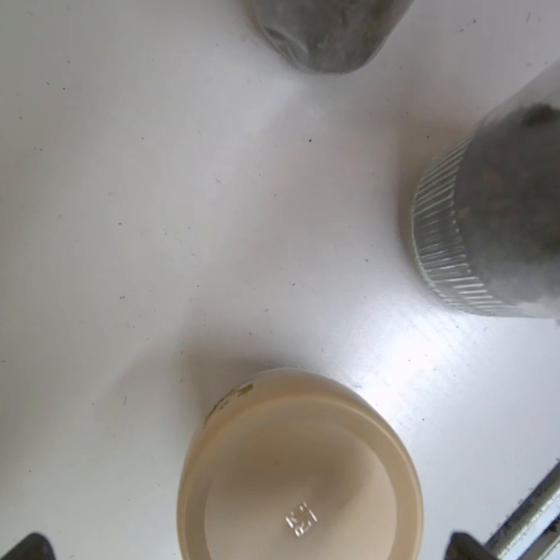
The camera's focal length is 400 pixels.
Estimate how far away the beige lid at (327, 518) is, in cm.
12.7
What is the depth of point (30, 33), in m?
0.186
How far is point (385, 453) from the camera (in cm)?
12.3
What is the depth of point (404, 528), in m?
0.127
